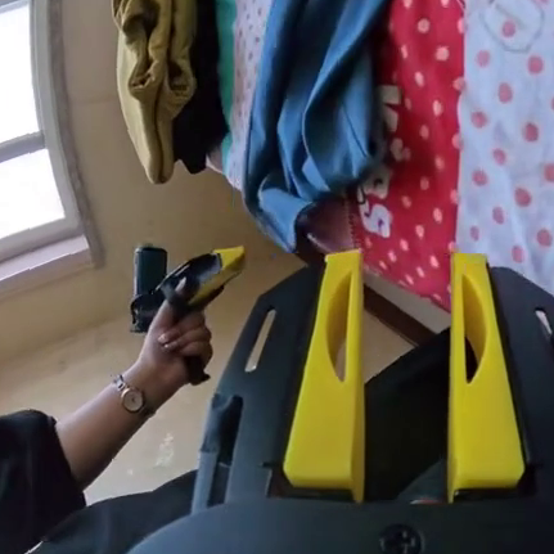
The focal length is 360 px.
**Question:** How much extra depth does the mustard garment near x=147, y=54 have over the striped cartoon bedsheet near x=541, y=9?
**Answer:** 26.8 cm.

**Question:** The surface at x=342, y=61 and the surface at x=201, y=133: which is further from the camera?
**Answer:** Farther: the surface at x=201, y=133

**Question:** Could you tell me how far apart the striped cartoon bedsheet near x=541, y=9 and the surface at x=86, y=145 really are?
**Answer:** Somewhere around 119.0 cm.

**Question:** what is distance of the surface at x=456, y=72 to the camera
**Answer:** It's roughly 13.4 cm from the lens.

